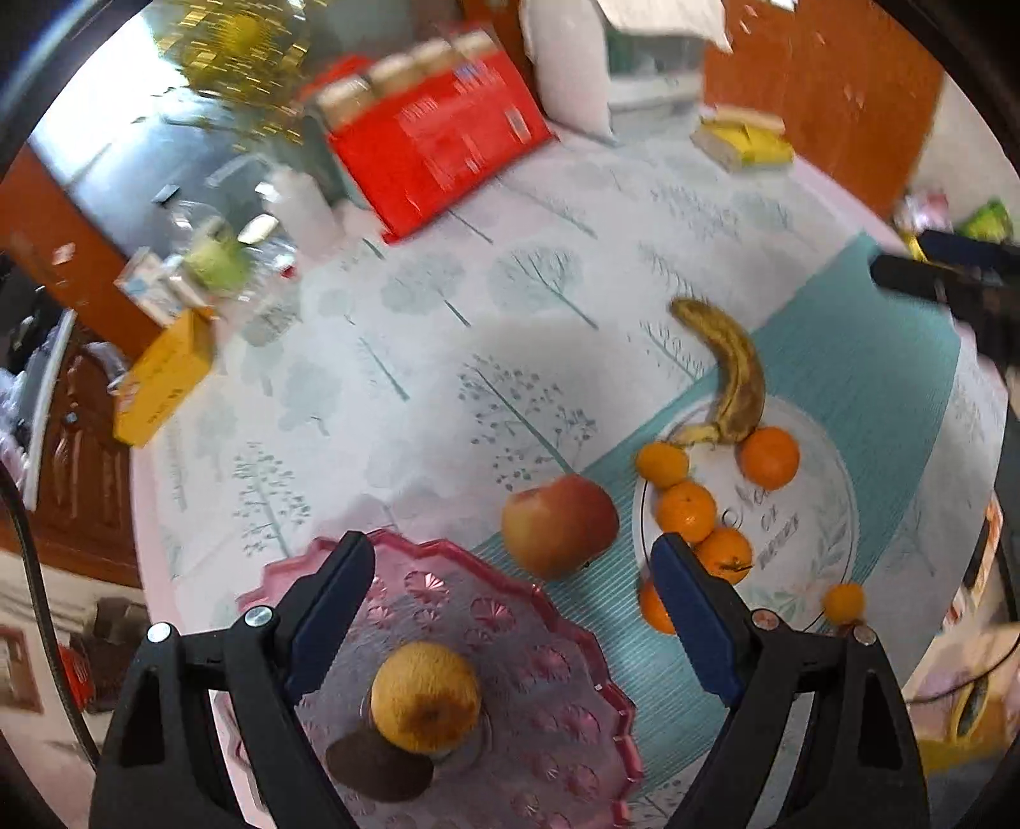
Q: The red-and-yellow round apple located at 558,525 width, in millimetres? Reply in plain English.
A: The span of the red-and-yellow round apple located at 558,525 from edge to edge is 66 millimeters.
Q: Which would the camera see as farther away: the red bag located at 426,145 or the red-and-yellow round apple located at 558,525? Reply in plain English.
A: Between the red bag located at 426,145 and the red-and-yellow round apple located at 558,525, the more distant from the lens is the red bag.
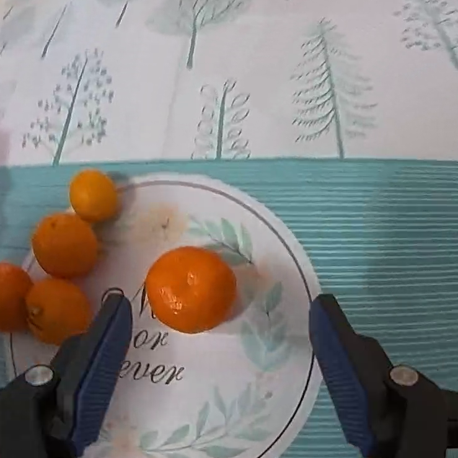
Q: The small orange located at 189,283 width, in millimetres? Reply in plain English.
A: The span of the small orange located at 189,283 from edge to edge is 45 millimeters.
